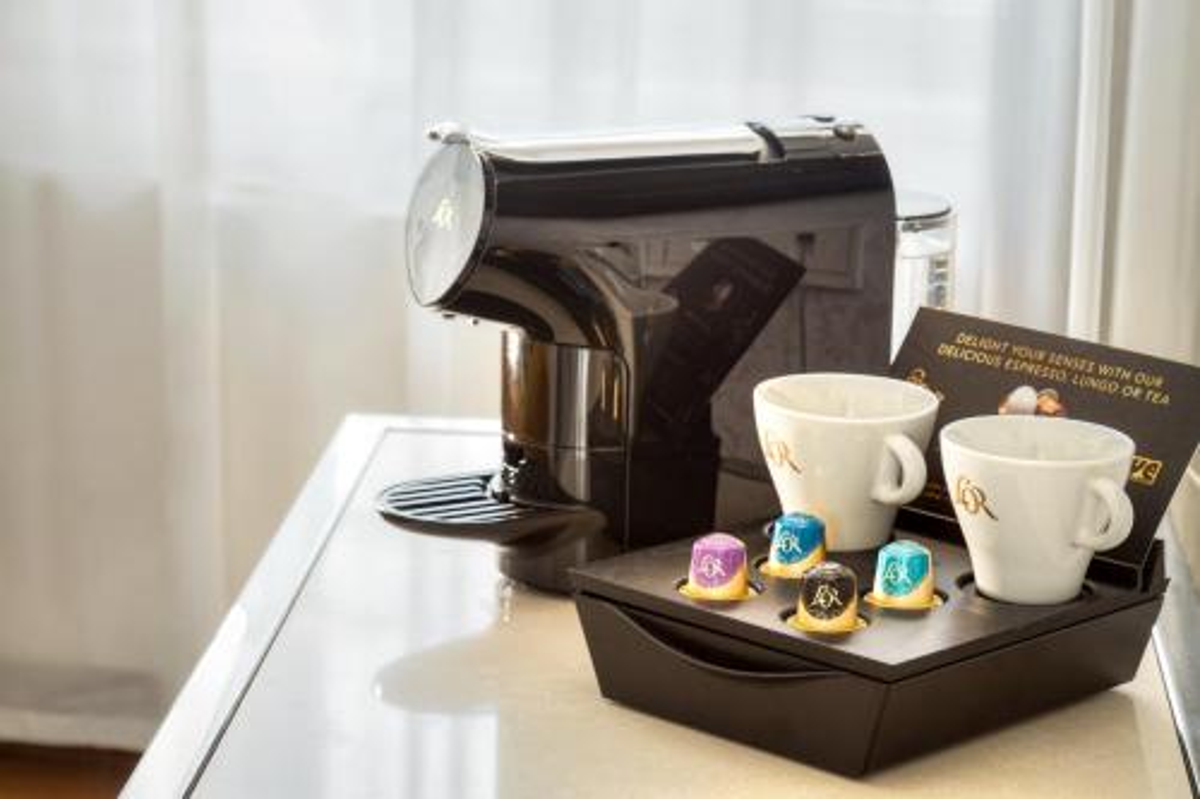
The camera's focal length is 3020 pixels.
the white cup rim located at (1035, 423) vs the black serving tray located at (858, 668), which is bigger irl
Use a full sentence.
Between the white cup rim located at (1035, 423) and the black serving tray located at (858, 668), the physically larger object is the black serving tray.
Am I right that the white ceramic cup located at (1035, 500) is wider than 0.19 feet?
Yes
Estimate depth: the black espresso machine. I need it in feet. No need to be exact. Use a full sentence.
The camera is separated from the black espresso machine by 5 feet.
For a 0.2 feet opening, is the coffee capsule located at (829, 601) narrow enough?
Yes
